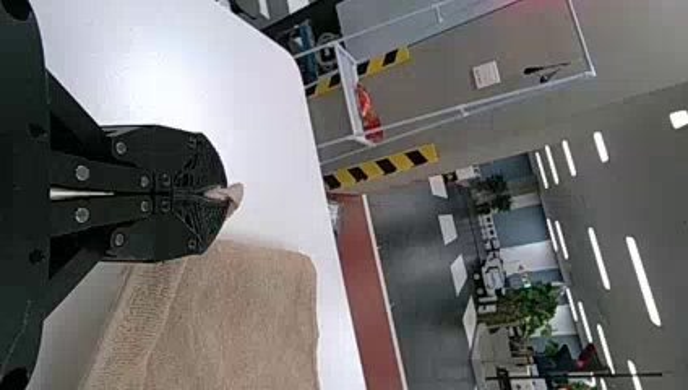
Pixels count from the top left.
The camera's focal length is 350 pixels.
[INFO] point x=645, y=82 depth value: 160.6 cm
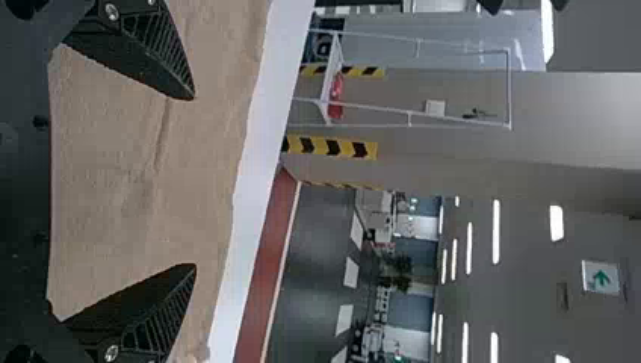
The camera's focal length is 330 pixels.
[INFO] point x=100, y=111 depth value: 25.0 cm
